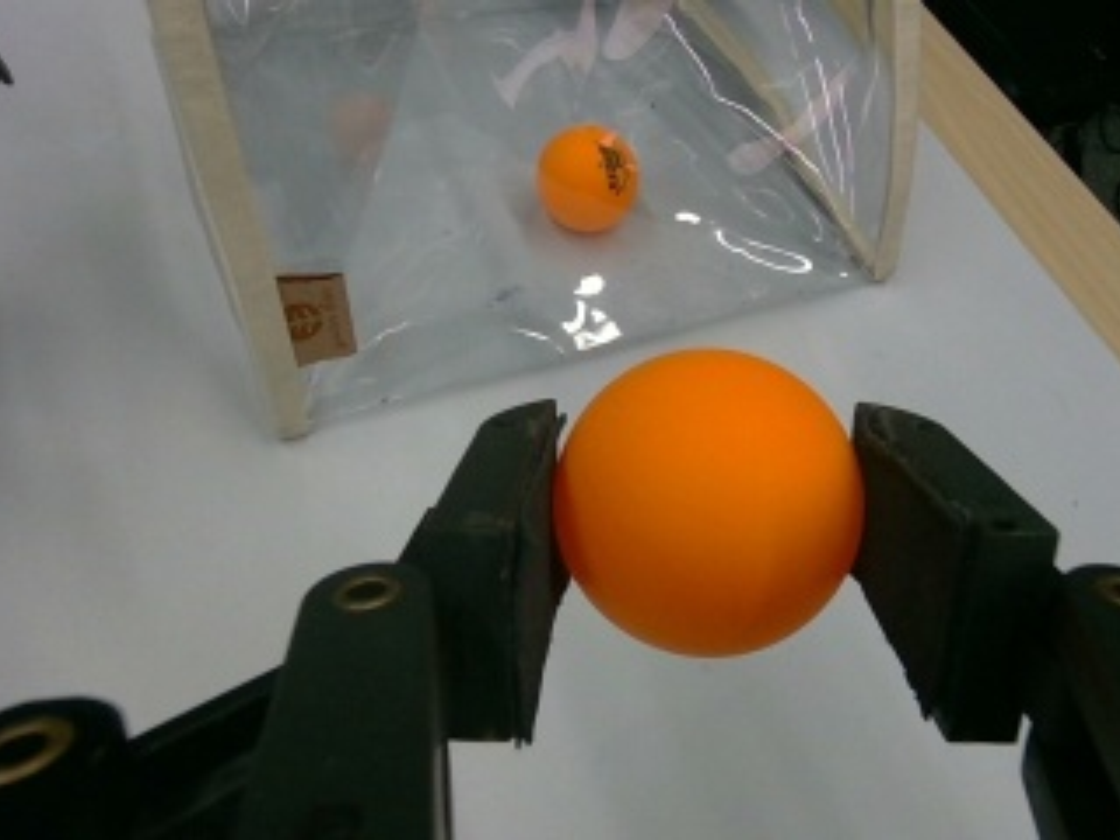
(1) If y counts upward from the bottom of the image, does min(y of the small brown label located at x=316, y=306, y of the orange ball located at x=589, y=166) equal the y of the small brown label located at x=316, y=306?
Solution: Yes
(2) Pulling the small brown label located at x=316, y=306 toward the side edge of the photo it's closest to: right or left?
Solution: Left
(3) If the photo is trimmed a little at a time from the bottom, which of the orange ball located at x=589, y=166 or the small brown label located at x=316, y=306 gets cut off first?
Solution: The small brown label
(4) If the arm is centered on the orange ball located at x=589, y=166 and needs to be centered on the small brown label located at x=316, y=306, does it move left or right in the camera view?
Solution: Left
